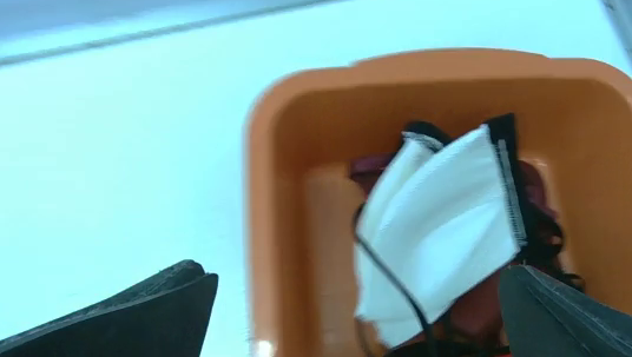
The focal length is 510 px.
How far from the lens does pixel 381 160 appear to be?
408 mm

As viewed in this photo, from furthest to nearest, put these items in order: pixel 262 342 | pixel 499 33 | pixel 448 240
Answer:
pixel 499 33 > pixel 448 240 > pixel 262 342

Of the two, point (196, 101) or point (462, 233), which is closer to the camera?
point (462, 233)

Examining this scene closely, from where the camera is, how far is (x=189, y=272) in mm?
135

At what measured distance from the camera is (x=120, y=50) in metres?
0.477

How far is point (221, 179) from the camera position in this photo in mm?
437

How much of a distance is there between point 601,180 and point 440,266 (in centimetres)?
15.1

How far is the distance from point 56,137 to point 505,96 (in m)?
0.364

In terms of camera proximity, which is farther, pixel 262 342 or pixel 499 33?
pixel 499 33

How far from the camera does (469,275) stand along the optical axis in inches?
13.94

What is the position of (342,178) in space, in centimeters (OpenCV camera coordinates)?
(2.3, 0.0, 42.7)

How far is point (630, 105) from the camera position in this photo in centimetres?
34.6

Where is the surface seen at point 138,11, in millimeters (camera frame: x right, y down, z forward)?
(-159, -151, 487)

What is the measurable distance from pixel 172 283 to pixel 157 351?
0.017 m

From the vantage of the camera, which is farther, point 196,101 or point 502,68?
point 196,101

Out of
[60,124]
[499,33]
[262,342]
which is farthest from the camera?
[499,33]

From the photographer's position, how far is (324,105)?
0.355 meters

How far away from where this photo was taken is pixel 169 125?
0.453 metres

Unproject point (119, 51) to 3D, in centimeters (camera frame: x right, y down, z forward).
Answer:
(-17.2, -11.2, 47.6)

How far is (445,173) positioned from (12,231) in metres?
0.339

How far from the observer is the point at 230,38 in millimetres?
482

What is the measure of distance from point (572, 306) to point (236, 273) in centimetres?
33.8

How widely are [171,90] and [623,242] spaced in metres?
0.387
